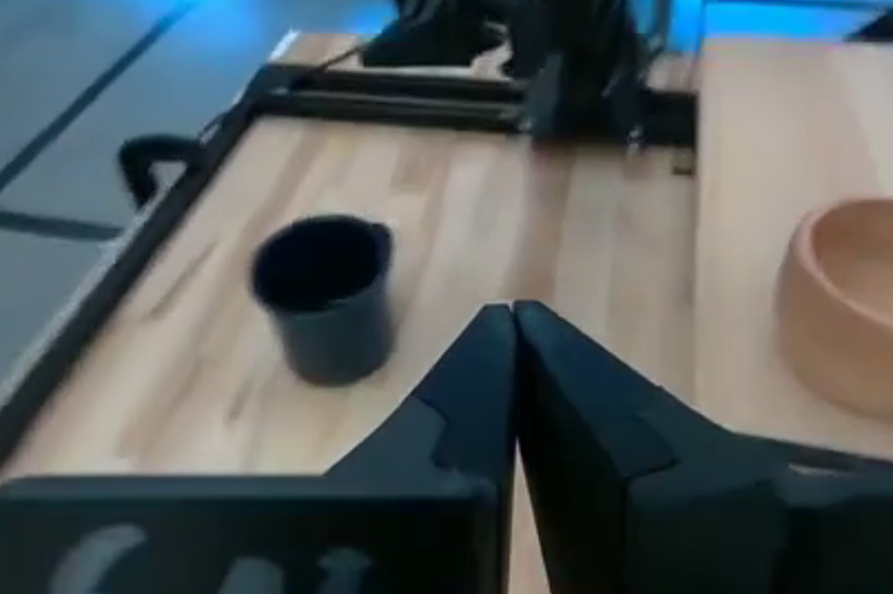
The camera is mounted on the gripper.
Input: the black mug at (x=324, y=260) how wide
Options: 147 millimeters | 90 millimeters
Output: 90 millimeters
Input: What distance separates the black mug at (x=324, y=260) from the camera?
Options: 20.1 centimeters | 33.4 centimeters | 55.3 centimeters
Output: 55.3 centimeters
